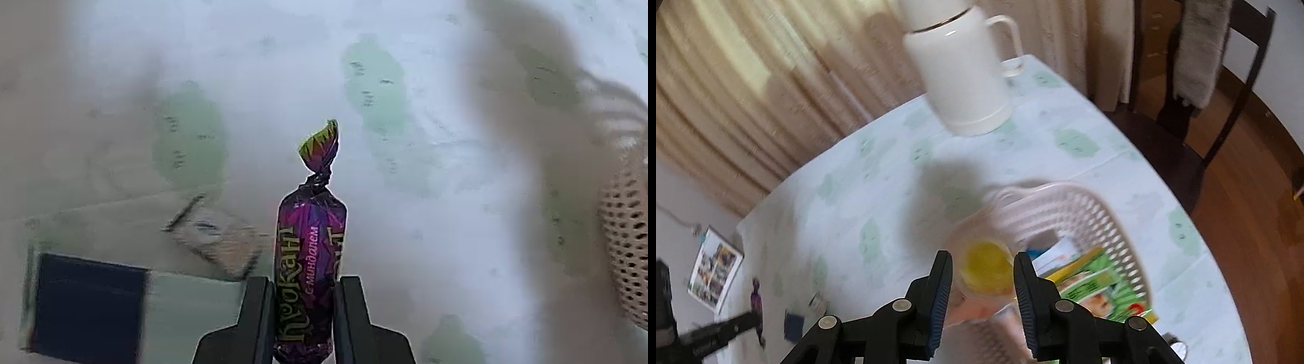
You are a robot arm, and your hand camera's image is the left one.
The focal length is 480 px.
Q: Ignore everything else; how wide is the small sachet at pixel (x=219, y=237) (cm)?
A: 2.7cm
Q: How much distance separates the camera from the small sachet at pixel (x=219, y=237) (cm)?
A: 24.1cm
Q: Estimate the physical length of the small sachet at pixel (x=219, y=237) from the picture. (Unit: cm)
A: 4.8cm
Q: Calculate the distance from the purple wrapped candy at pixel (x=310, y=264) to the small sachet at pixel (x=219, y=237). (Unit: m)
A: 0.133m
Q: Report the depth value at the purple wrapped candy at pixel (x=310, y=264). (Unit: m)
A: 0.117m
